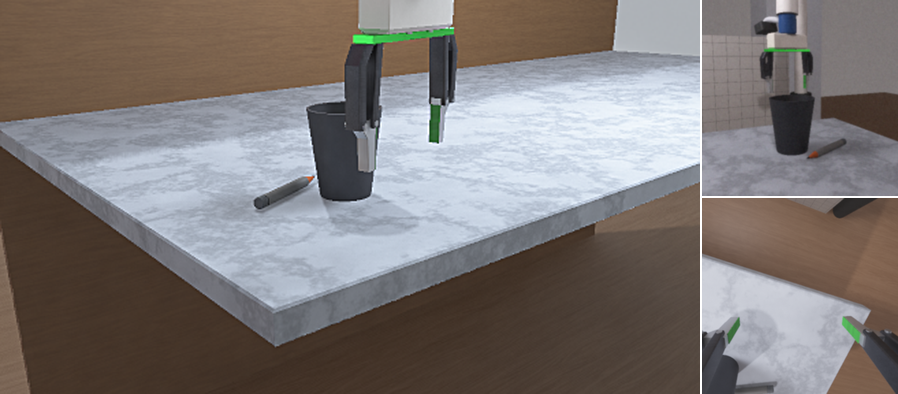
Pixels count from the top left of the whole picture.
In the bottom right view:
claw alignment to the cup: left 9.5cm, down 11.0cm
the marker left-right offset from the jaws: left 5.9cm
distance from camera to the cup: 21.7cm
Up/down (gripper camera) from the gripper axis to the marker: down
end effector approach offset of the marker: 7.9cm
